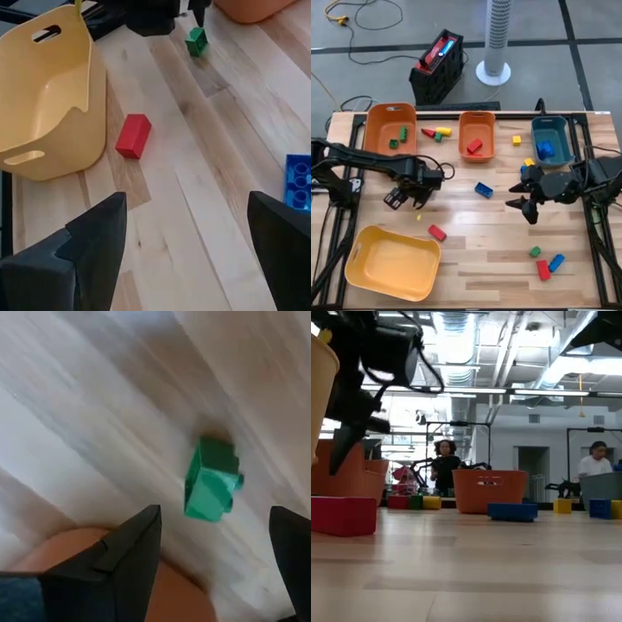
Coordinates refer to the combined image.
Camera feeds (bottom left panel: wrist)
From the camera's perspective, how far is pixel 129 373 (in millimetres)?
144

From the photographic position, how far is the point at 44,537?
8.37 inches

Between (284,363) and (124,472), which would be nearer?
(284,363)

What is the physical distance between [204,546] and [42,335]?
16.5 centimetres

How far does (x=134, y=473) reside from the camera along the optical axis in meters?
0.18

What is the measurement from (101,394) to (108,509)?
0.08 meters

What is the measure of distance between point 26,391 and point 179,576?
16.5 cm

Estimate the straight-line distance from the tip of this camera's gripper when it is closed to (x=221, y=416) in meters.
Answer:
0.07

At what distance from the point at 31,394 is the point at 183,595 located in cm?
16.5

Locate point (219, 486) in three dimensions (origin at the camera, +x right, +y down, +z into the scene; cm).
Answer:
(3.2, 1.0, 13.9)

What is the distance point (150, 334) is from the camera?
13.3 cm

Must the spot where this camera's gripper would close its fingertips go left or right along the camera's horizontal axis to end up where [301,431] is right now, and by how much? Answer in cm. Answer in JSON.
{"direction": "right", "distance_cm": 5.9}

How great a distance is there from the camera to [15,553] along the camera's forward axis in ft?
0.73

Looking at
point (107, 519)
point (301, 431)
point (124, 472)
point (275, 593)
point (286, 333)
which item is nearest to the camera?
point (286, 333)

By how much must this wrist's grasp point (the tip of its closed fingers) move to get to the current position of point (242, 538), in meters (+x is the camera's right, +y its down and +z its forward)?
(0.040, 0.033, 0.093)

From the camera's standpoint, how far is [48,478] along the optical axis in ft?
0.60

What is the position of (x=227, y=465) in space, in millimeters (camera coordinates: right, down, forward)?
(38, -1, 142)

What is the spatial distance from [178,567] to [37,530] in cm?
10.8

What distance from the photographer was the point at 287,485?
0.17m

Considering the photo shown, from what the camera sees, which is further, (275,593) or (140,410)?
(275,593)

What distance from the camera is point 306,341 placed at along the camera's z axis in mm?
127

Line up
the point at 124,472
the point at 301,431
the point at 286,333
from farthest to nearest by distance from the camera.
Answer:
the point at 124,472 > the point at 301,431 > the point at 286,333

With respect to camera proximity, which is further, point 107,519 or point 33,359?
point 107,519

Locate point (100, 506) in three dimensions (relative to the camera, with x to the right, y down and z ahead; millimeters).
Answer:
(-36, 27, 193)

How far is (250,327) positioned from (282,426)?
2.19 inches

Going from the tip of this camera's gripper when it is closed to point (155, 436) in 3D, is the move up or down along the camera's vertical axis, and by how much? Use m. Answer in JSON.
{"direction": "up", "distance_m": 0.037}

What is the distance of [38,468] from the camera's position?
181 mm
